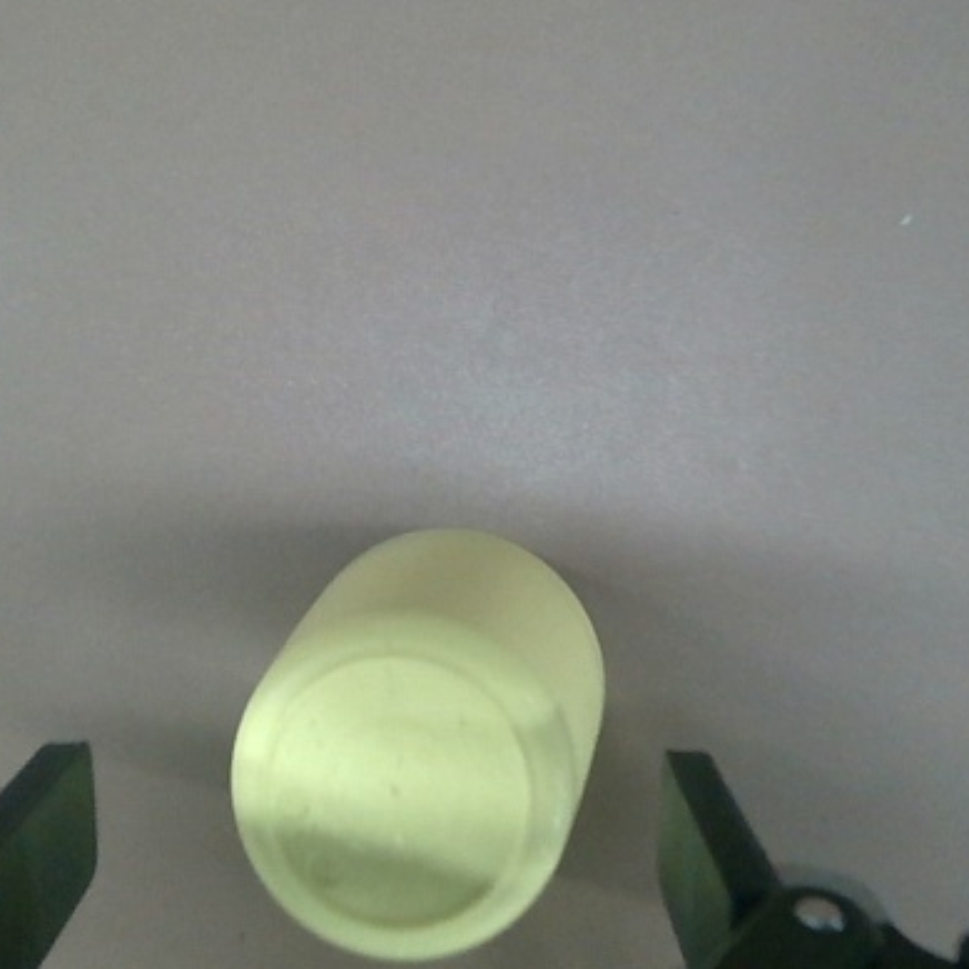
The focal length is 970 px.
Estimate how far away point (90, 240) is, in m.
0.248
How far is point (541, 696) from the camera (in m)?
0.151
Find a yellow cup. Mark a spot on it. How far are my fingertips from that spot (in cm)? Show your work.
Where the fingertips would meet: pixel (386, 775), depth ≈ 16.4 cm
Yellow cup: pixel (412, 746), depth ≈ 15.0 cm
Ahead = object depth − fingertip depth = 15.0 − 16.4 = -1.4 cm
Right of the fingertips ≈ 0.5 cm
Down from the fingertips ≈ -1.0 cm
Total distance = √(ahead² + right² + down²) = √((-1.4)² + 0.5² + (-1.0)²) = 1.8 cm
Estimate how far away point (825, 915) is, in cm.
10.3
